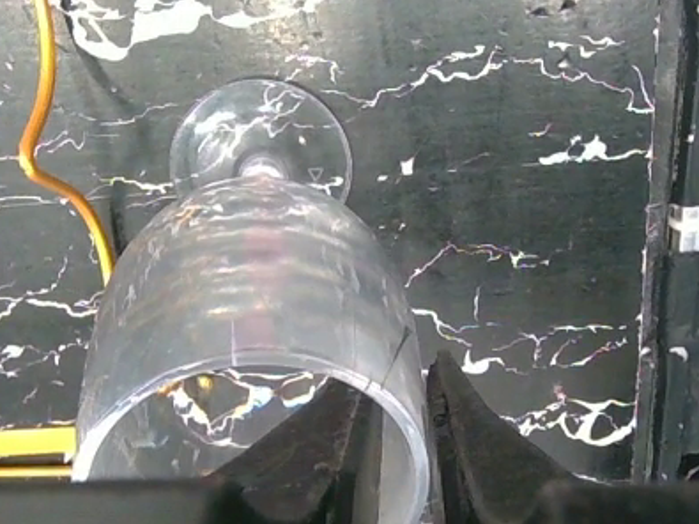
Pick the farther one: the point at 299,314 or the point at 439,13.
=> point at 439,13
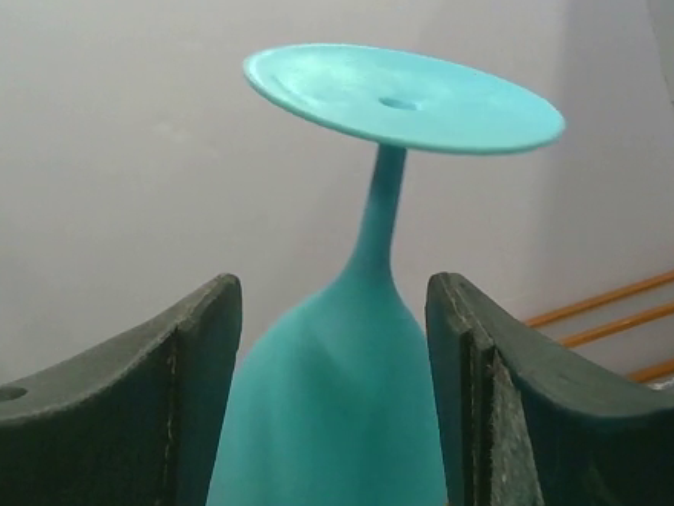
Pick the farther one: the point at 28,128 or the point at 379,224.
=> point at 28,128
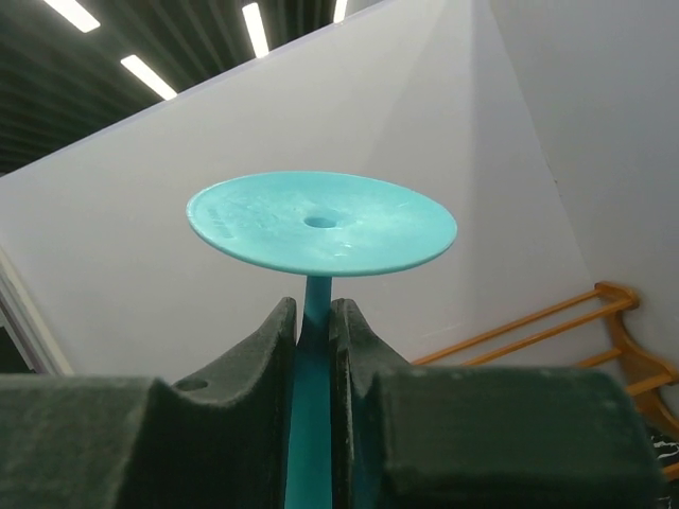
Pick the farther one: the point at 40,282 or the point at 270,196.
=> point at 40,282
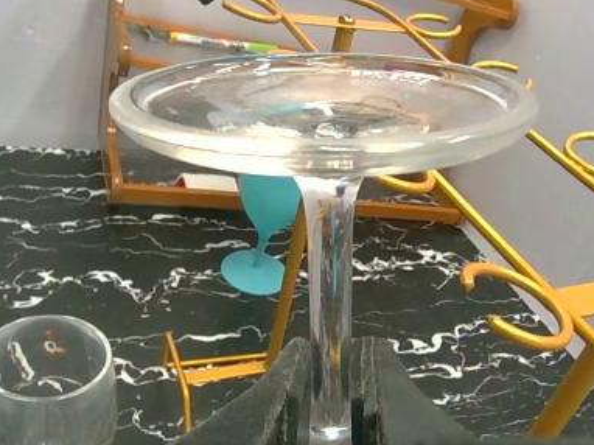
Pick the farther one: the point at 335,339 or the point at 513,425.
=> point at 513,425
